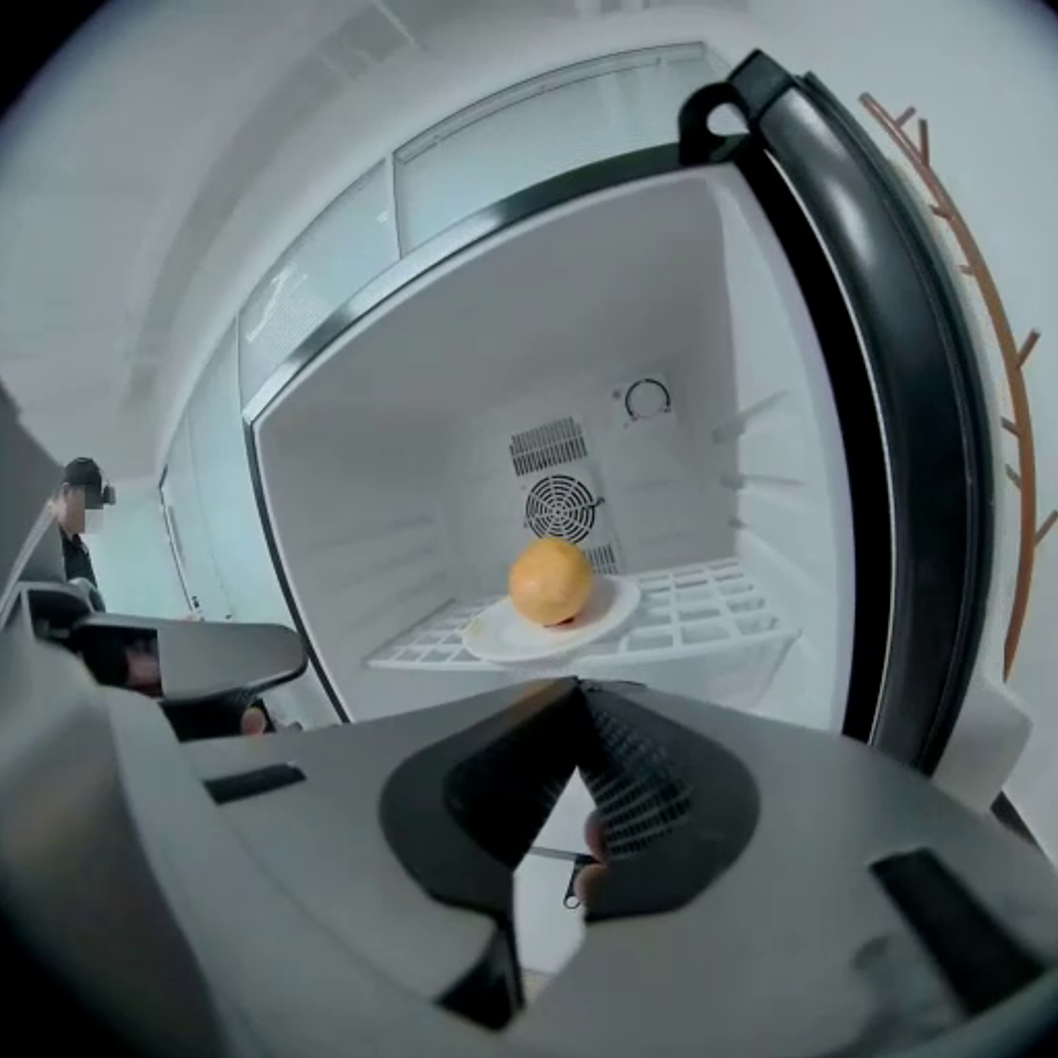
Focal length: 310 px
Q: Quick one: is the bun at [551, 580] under 0.12 meters wide?
A: yes
